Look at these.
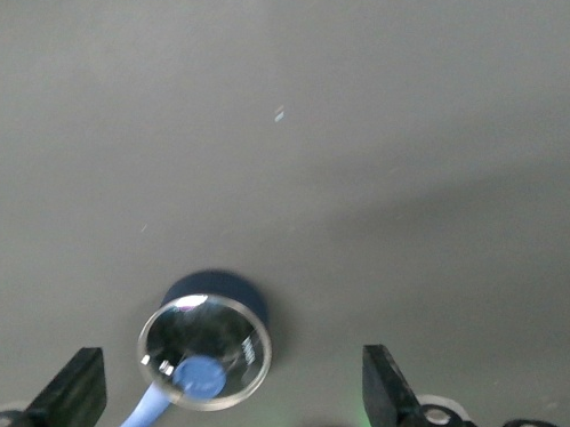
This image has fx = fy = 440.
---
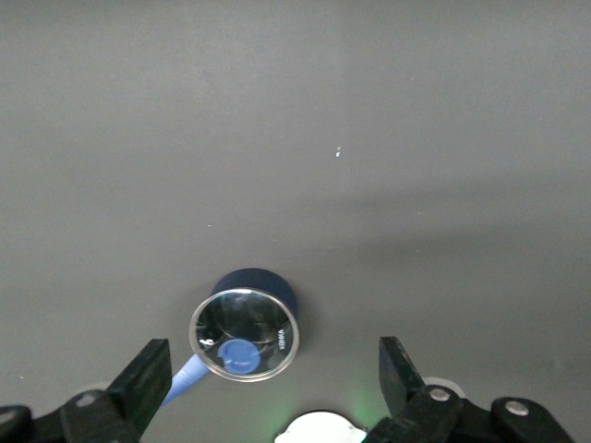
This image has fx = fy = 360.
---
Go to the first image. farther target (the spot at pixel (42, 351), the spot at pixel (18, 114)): the spot at pixel (42, 351)
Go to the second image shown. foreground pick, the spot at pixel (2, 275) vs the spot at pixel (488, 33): the spot at pixel (488, 33)
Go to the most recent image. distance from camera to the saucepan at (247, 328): 55 cm
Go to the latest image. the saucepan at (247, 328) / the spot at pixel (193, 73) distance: 39 cm
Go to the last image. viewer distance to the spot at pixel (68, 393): 71 cm
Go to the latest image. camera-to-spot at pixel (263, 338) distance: 56 cm
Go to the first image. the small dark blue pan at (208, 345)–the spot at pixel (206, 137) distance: 27 cm
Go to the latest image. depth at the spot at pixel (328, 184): 56 cm
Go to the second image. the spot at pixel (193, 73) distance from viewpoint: 52 cm
